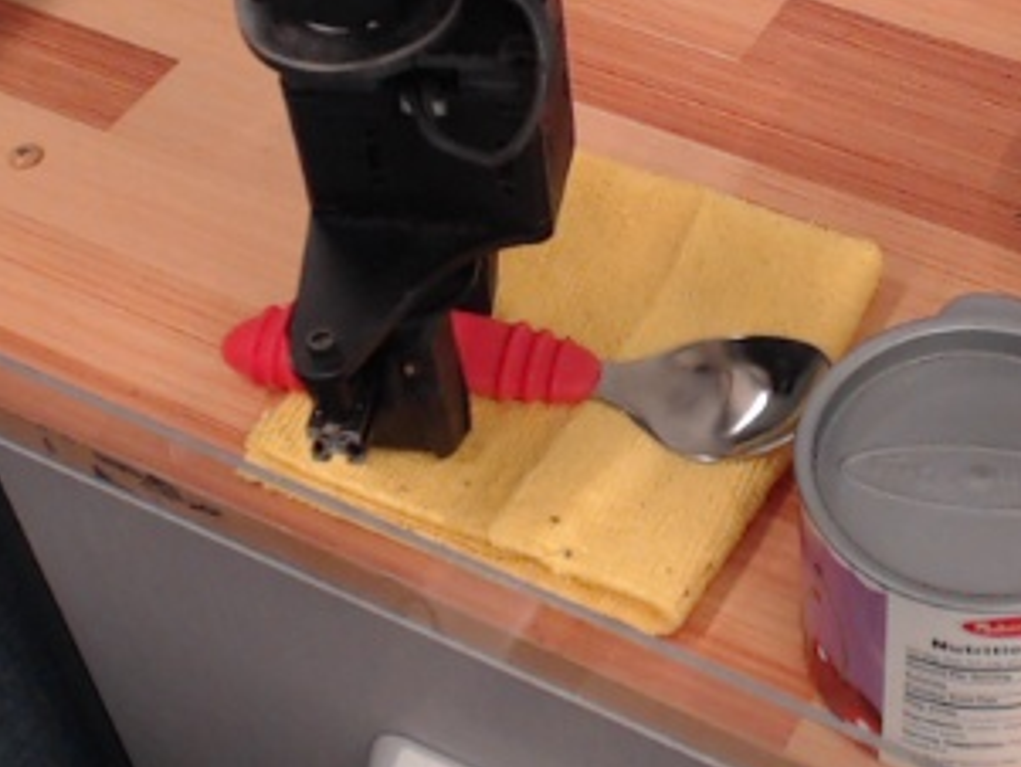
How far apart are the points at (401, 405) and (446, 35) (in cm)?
9.2
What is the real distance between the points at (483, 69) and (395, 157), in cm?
3.0
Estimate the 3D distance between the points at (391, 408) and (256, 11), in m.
0.096
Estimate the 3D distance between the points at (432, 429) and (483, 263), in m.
0.050
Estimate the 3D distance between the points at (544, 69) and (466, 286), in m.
0.097
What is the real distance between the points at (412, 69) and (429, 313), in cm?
5.5
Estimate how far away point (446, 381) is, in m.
0.400
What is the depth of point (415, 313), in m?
0.390
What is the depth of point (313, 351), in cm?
36.6
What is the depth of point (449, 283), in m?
0.452
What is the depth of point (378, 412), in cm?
38.7
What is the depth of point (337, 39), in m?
0.355
